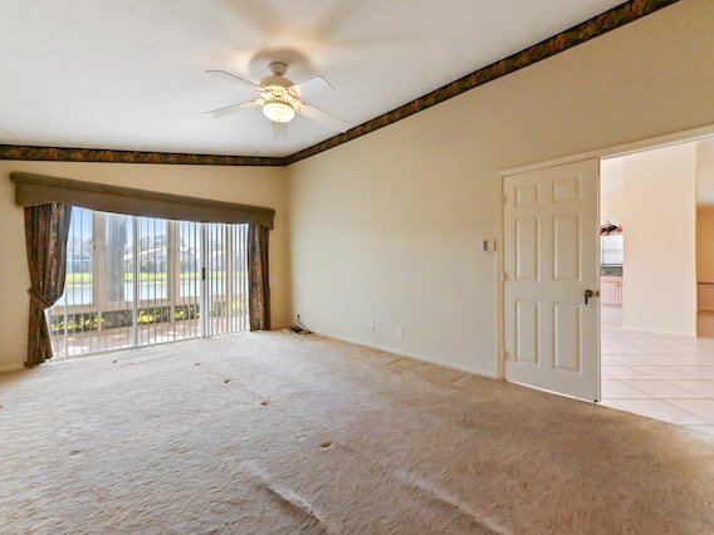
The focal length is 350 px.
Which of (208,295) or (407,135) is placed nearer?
(407,135)

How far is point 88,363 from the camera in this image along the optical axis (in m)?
4.33

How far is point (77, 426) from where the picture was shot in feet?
8.71

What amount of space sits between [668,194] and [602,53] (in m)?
4.39

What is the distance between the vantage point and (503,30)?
2.77 metres

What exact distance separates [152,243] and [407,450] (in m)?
4.62

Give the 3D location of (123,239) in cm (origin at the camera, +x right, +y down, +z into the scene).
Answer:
(-317, -38, 490)

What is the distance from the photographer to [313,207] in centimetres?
573

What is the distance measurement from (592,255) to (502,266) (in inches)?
30.5

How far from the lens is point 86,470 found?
2087 mm

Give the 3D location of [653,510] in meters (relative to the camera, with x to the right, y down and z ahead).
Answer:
(1.39, 1.15, 1.59)

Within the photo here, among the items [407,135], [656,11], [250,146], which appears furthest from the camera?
[250,146]

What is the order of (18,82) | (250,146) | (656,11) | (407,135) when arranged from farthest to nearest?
(250,146) > (407,135) > (18,82) > (656,11)

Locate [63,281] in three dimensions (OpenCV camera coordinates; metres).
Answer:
(-3.62, 0.18, 4.47)

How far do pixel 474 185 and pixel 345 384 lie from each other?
2.40 meters

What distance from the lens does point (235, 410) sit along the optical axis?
2882 mm

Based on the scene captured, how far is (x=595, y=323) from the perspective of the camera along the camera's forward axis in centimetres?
279

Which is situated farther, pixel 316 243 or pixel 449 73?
pixel 316 243

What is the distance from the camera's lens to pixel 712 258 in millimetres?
8182

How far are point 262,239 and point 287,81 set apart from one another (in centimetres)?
348

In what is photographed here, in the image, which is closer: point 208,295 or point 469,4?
point 469,4

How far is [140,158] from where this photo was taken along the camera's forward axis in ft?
16.3

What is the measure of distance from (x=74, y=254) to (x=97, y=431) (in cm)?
295
